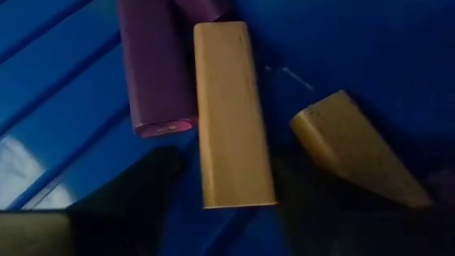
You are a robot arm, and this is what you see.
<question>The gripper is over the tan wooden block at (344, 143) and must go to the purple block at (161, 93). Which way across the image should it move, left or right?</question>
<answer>left</answer>
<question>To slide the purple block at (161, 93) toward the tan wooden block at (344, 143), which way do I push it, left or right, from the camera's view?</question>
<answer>right</answer>
